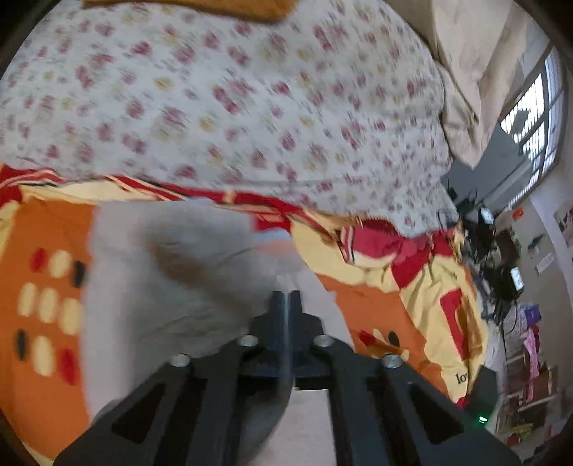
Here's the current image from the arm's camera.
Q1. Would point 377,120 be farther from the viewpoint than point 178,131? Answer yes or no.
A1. Yes

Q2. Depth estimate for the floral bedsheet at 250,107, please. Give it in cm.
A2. 30.8 centimeters

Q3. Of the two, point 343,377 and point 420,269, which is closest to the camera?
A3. Point 343,377

